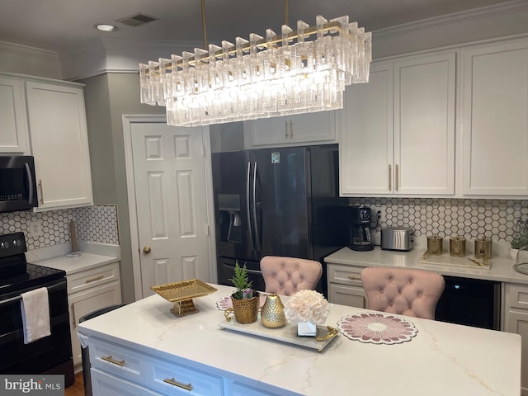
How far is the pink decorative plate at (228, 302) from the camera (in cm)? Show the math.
Opposite edges: (216, 302), (264, 300)
Real size ≈ 27.3 cm
Apparent size = sqrt((264 - 216)^2 + (302 - 300)^2) = 48 px
Focal length ≈ 400 px
Depth = focal length * real size / apparent size = 400 * 27.3 / 48 = 227.5 cm
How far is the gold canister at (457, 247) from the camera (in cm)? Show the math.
Opposite edges: (457, 235), (457, 257)
Real size ≈ 15.6 cm
Apparent size = 257 - 235 = 22 px
Depth = focal length * real size / apparent size = 400 * 15.6 / 22 = 283.6 cm
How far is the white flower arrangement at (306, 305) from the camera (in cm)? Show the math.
Opposite edges: (284, 307), (329, 307)
Real size ≈ 18.3 cm
Apparent size = 329 - 284 = 45 px
Depth = focal length * real size / apparent size = 400 * 18.3 / 45 = 162.7 cm
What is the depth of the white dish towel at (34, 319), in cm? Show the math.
Opposite edges: (33, 289), (37, 340)
Real size ≈ 34.3 cm
Apparent size = sqrt((37 - 33)^2 + (340 - 289)^2) = 51 px
Depth = focal length * real size / apparent size = 400 * 34.3 / 51 = 269.0 cm
